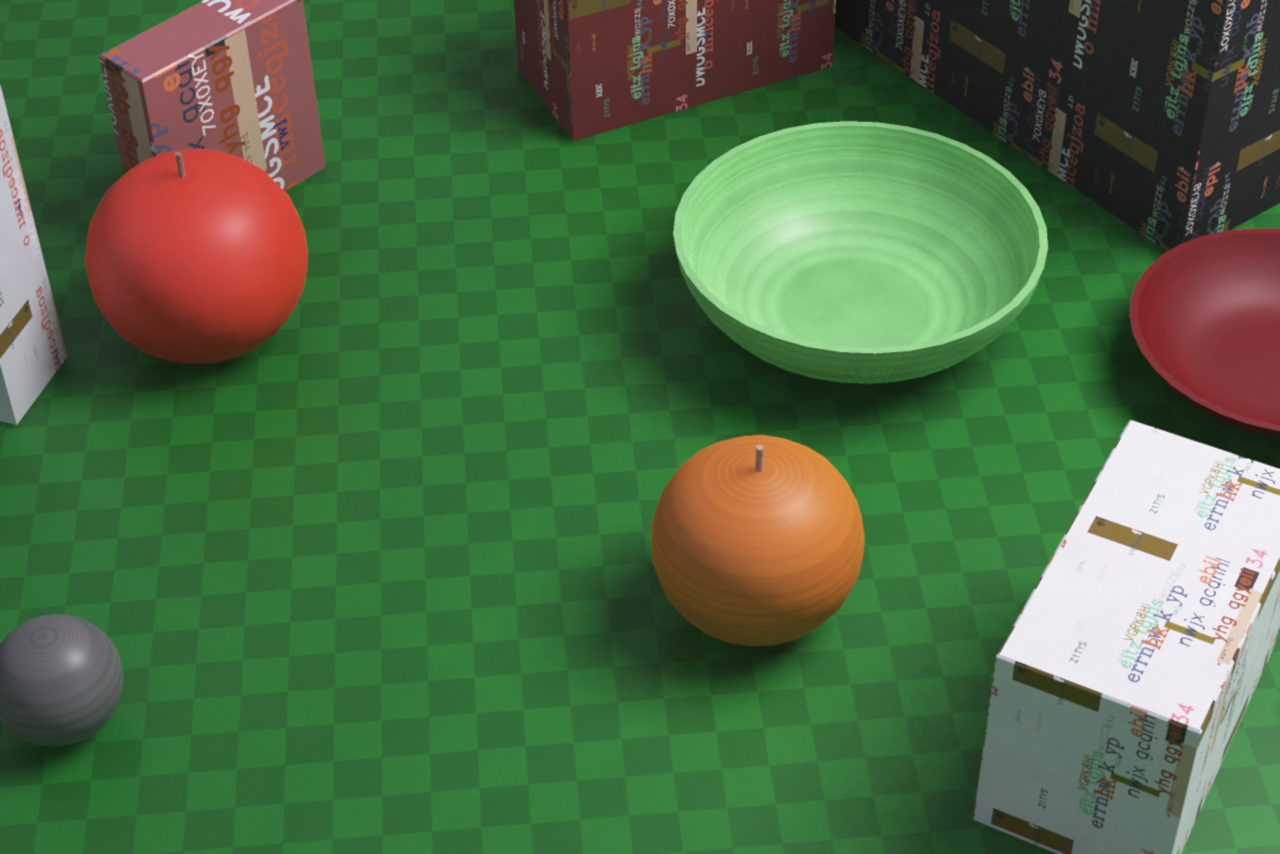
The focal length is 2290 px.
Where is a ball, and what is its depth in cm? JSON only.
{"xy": [58, 680], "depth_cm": 72.5}
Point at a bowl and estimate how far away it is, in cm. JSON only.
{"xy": [859, 249], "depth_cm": 93.0}
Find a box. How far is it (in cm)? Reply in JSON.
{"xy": [1136, 652], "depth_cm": 67.1}
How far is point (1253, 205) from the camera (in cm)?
94.2
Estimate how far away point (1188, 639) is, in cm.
67.5
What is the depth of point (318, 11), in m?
1.07
